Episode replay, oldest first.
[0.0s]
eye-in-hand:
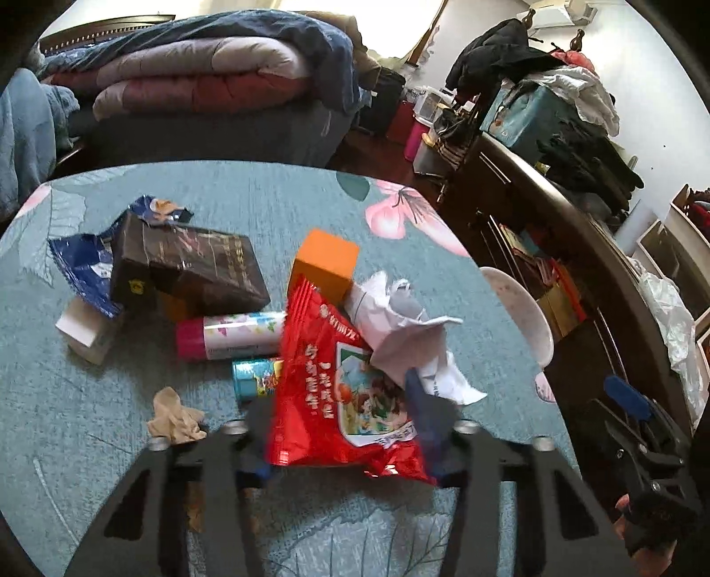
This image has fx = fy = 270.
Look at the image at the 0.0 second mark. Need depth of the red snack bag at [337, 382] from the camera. Roughly 12.2 centimeters.
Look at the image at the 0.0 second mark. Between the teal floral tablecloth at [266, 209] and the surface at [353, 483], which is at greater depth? The teal floral tablecloth at [266, 209] is deeper.
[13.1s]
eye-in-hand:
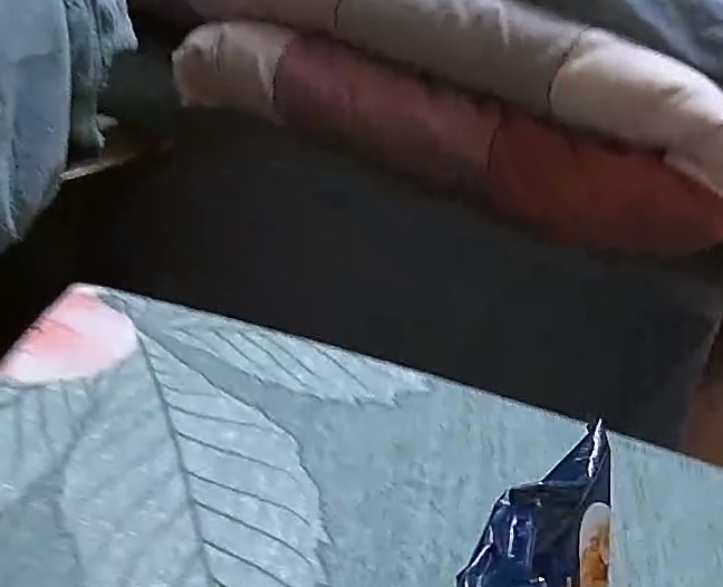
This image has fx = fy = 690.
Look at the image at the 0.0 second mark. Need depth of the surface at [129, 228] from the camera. 9.4 centimeters, roughly.
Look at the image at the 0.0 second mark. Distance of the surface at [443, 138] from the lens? 143.2 centimeters.
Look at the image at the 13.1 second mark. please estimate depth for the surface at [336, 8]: Roughly 58.1 centimeters.
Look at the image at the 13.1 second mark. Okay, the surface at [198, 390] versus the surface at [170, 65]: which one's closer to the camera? the surface at [198, 390]
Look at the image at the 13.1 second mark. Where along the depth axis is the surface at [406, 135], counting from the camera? The depth is 55.7 centimeters.
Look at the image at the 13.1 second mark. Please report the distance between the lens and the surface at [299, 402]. It's roughly 28.6 centimeters from the lens.
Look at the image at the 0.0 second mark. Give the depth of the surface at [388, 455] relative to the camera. About 11.1 centimeters.
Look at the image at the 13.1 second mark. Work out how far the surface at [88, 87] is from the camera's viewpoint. It's 57.4 centimeters away.
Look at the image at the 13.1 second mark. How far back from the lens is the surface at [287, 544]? 22.0 centimeters or so.
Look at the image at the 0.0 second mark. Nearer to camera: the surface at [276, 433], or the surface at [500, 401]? the surface at [276, 433]
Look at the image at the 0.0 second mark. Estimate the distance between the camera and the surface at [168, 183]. Somewhere near 21.0 centimeters.
